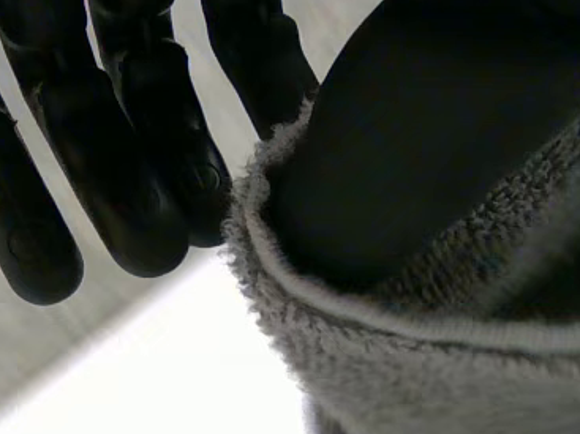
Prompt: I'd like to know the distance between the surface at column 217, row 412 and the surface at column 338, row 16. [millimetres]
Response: about 510mm

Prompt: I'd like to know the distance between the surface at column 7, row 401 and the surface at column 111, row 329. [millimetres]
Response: about 115mm

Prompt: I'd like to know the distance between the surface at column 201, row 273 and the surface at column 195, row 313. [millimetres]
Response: about 85mm

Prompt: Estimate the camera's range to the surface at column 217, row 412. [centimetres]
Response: about 39cm

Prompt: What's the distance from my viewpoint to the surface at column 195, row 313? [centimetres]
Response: about 52cm

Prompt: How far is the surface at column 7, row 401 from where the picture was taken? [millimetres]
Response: about 523mm

